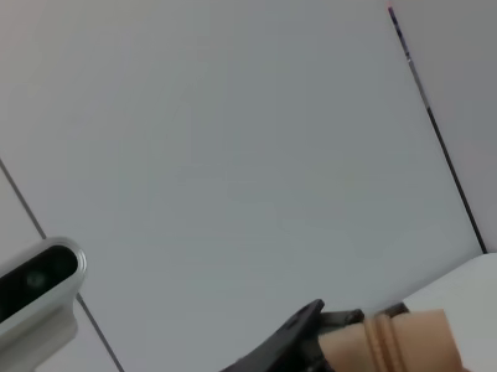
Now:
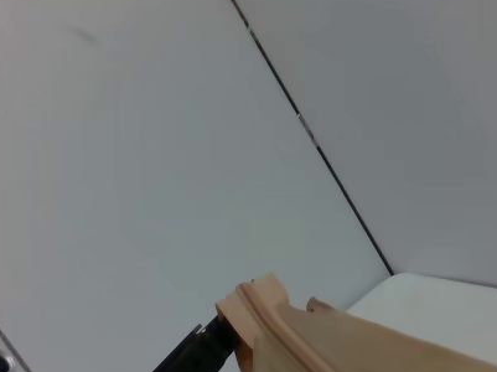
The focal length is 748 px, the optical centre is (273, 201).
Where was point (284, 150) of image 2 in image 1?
[388, 99]
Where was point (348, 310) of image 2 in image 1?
[431, 285]
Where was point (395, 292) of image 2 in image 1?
[489, 275]
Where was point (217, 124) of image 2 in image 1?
[318, 60]
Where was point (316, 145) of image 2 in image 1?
[425, 98]
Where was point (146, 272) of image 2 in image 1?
[218, 215]
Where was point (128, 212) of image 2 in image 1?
[207, 147]
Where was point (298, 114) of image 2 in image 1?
[410, 60]
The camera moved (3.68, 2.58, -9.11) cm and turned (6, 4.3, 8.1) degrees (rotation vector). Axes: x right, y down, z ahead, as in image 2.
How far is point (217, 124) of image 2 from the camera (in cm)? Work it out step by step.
Same point in image 1: (318, 60)
Lens distortion: small
Without the rotation = (318, 60) rotated by (-6, -4.3, -8.1) degrees = (247, 139)
Shift in x = 247 − 217 = 30 px
Pixels from centre = 247 − 273 = -26 px
Depth = (focal length × move right − pixels from centre × move ahead) / shift = (748 × 3.68 − (-26) × (-9.11)) / 30 = (2752.64 − 236.86) / 30 = 2515.78 / 30 = 83.9 cm
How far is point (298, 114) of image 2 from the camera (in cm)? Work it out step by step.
Same point in image 1: (410, 60)
Lens distortion: small
Without the rotation = (410, 60) rotated by (-6, -4.3, -8.1) degrees = (336, 127)
Shift in x = 336 − 298 = 38 px
Pixels from centre = 336 − 273 = 63 px
Depth = (focal length × move right − pixels from centre × move ahead) / shift = (748 × 3.68 − 63 × (-9.11)) / 38 = (2752.64 − (-573.93)) / 38 = 3326.57 / 38 = 87.5 cm
